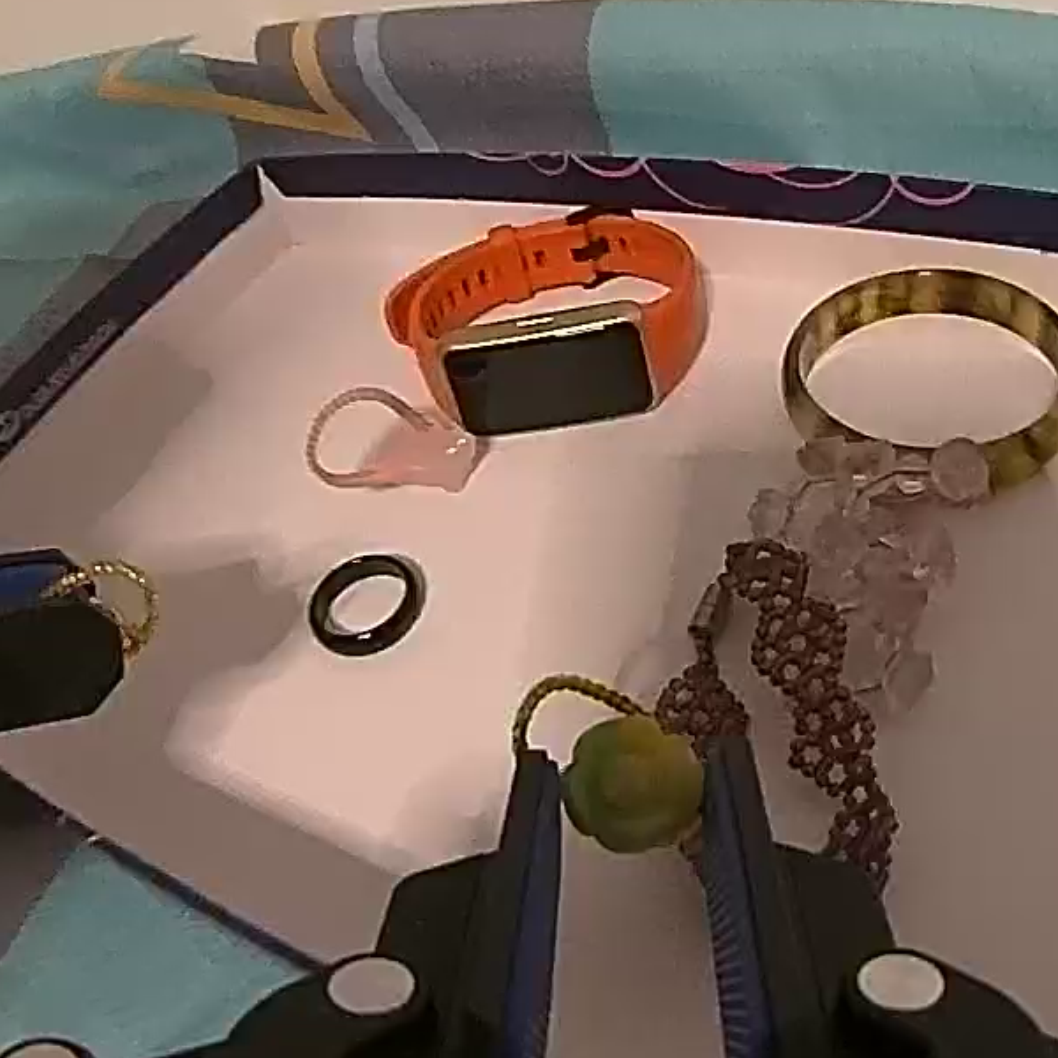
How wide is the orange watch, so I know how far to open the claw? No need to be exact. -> 6 cm
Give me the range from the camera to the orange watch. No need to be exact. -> 22 cm
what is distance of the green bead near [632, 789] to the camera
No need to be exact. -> 12 cm
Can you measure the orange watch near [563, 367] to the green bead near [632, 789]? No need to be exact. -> 11 cm
